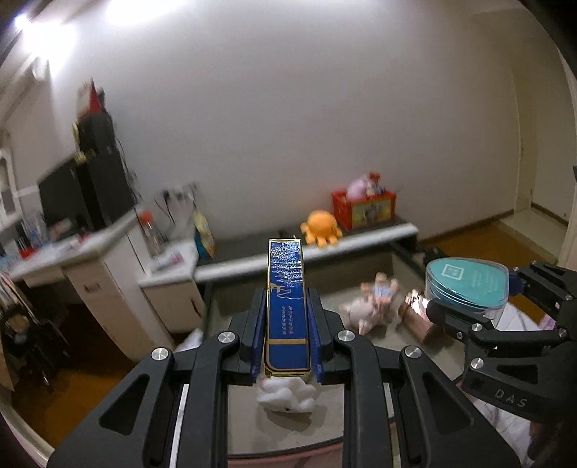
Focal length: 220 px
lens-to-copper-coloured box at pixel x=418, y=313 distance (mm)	200
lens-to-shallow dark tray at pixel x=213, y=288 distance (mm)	290
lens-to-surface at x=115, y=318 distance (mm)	782
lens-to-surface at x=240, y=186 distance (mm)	1175
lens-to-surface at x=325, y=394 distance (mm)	176
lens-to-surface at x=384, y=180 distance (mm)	1292
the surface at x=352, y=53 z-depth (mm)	928
